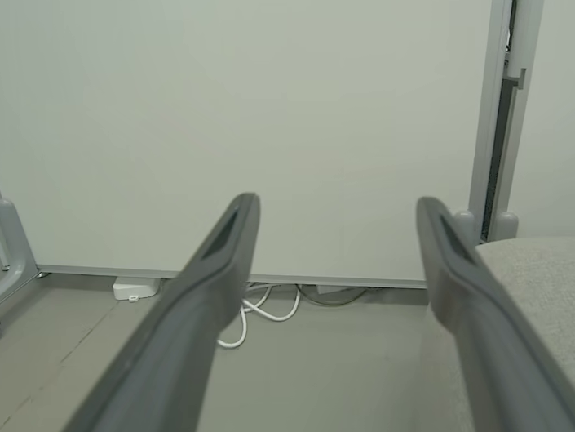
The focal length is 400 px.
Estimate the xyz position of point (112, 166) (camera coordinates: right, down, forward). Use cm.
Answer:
(-34.3, -10.0, 83.1)

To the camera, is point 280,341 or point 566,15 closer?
point 566,15

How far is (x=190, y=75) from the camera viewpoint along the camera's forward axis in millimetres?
710

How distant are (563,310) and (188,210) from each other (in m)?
0.691

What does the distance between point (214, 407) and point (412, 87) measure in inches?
24.71

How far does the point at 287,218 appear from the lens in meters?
0.807

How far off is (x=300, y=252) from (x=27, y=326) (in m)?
0.605

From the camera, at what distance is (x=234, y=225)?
0.321ft

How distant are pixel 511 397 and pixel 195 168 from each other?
2.549ft

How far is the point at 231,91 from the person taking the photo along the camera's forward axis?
2.321ft

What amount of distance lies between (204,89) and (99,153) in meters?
0.266

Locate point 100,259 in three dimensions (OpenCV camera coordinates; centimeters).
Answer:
(-41.4, 9.5, 95.5)

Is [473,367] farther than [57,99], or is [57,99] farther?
[57,99]

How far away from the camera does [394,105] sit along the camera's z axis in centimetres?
65.9

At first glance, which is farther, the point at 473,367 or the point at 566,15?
the point at 566,15

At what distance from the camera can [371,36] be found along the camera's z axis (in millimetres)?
614

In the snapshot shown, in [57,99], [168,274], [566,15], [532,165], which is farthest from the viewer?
[168,274]

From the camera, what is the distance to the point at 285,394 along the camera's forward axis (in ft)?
2.333

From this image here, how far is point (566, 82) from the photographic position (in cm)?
57.6

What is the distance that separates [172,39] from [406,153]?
45.1 cm

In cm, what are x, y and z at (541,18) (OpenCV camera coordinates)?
(38.9, -30.4, 54.2)

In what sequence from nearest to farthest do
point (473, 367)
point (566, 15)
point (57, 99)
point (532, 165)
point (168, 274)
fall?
point (473, 367) < point (566, 15) < point (532, 165) < point (57, 99) < point (168, 274)

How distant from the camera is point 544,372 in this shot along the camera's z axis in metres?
0.060
